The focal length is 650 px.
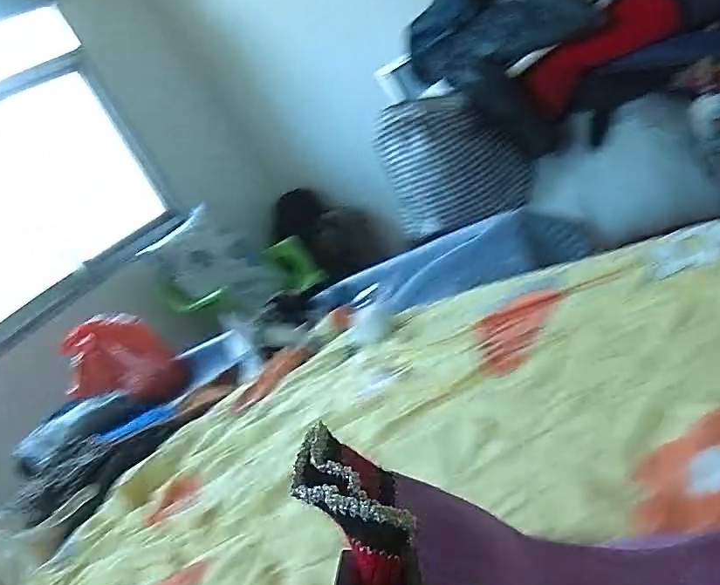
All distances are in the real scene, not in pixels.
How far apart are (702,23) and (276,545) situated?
183.3cm

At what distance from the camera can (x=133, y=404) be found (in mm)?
1376

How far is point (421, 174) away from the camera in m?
1.950

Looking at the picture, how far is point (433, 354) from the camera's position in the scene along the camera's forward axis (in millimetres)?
666

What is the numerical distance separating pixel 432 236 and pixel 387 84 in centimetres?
96.2

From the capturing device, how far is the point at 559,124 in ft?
6.110

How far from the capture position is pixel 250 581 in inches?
17.38

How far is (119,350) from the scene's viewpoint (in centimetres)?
163.4

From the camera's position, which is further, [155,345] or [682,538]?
[155,345]

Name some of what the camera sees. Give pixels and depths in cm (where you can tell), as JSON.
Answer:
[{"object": "orange bag", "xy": [115, 352], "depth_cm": 163.4}, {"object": "bright window", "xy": [18, 178]}]

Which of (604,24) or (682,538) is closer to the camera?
(682,538)

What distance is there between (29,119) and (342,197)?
148.3 centimetres

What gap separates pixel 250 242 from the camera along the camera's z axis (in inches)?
118.57

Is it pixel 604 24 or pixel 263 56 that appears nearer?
pixel 604 24

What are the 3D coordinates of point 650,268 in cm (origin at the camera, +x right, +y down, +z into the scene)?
(26.3, -3.0, 55.8)

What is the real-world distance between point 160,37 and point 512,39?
1976 millimetres

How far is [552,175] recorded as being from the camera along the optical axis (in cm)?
189.1

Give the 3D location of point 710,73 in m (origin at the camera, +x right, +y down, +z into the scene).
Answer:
(0.956, -0.656, 1.574)
